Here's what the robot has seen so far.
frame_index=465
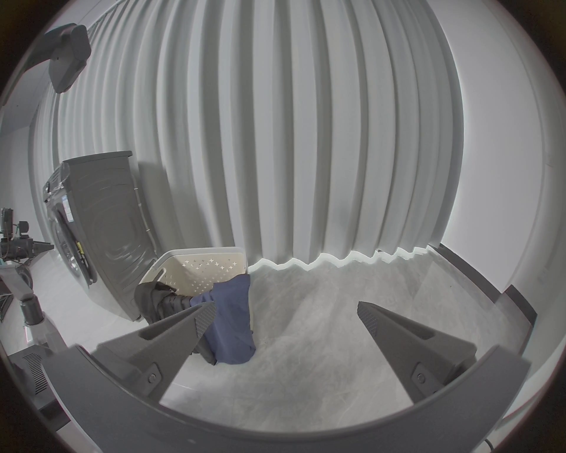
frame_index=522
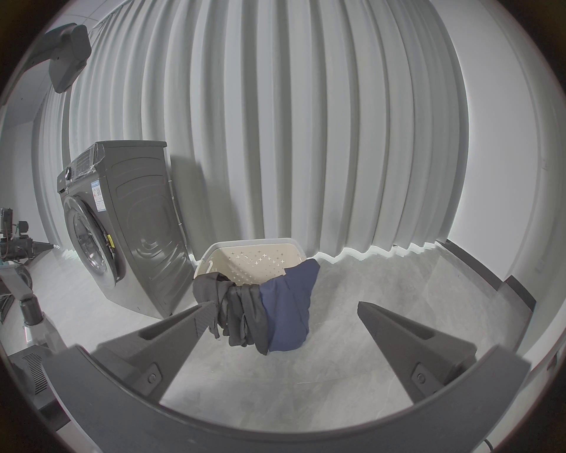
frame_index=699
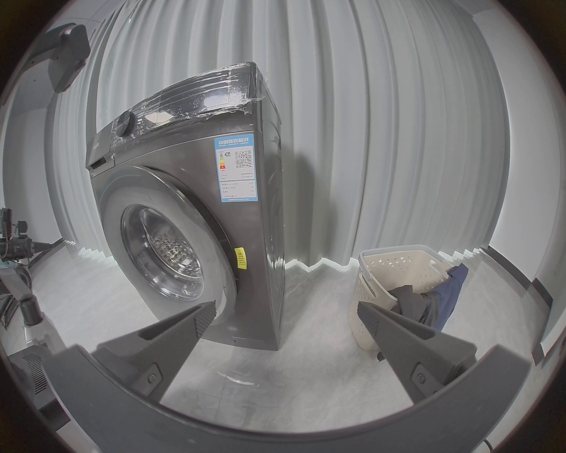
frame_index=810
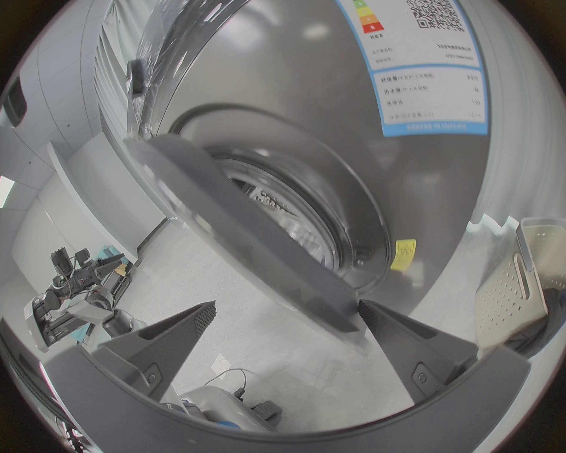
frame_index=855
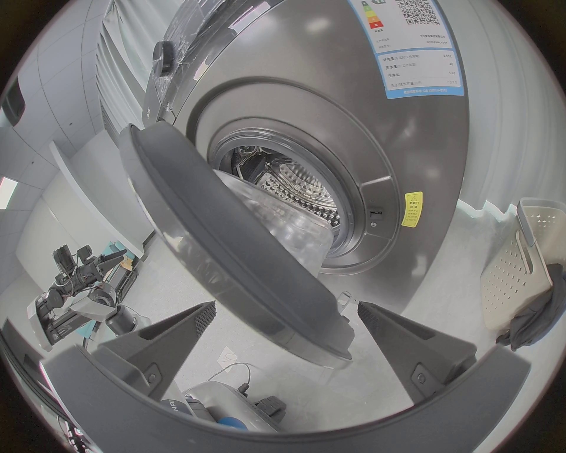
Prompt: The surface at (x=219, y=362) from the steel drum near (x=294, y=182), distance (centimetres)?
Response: 88.4

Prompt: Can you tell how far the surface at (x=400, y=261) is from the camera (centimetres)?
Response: 21.1

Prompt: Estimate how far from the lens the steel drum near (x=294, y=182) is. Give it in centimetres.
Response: 61.4

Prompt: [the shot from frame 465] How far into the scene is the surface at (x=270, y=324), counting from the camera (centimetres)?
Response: 63.0

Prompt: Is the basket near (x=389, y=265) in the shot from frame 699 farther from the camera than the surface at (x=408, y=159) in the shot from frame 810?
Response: Yes.

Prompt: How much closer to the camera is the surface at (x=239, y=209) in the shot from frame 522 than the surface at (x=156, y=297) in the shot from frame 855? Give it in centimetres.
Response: 17.8

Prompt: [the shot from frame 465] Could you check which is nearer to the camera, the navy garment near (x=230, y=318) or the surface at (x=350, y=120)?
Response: navy garment near (x=230, y=318)

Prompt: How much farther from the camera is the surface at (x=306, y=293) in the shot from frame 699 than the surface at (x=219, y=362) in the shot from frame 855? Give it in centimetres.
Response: 26.4

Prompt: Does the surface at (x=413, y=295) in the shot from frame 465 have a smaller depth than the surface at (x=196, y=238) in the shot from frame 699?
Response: No.

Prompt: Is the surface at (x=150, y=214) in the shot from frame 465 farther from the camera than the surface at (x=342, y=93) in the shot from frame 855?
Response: Yes.

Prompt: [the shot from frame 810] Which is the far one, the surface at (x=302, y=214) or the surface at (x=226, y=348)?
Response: surface at (x=226, y=348)

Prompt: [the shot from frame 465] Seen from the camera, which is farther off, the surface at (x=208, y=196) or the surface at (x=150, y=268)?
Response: surface at (x=208, y=196)

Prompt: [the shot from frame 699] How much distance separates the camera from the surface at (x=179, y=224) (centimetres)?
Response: 25.2

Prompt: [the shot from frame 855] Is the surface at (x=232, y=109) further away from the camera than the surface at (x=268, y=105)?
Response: Yes.

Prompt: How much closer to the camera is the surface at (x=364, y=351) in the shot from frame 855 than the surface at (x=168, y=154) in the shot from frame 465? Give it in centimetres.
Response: 30.8

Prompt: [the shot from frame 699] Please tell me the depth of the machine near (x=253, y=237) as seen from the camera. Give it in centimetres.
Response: 28.5

